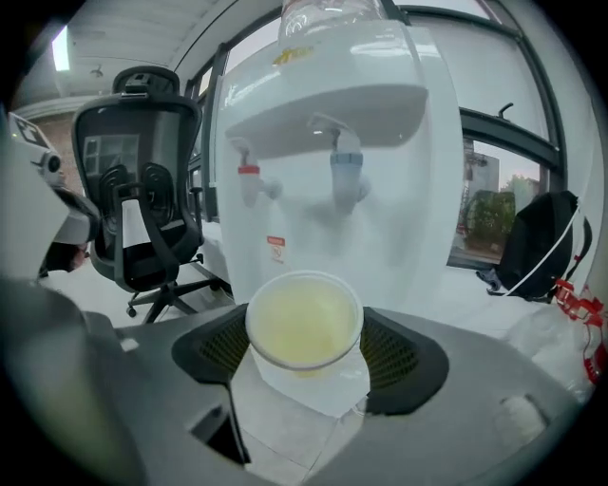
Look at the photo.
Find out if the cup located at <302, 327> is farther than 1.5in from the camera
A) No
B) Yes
B) Yes
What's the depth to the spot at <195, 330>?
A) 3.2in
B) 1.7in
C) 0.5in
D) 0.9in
B) 1.7in
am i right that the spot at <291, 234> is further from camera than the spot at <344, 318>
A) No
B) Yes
B) Yes
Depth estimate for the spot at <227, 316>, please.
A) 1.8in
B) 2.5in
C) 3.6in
B) 2.5in
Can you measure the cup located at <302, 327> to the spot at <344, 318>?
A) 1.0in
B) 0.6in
A) 1.0in
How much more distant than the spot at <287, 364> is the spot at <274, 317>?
0.8in.
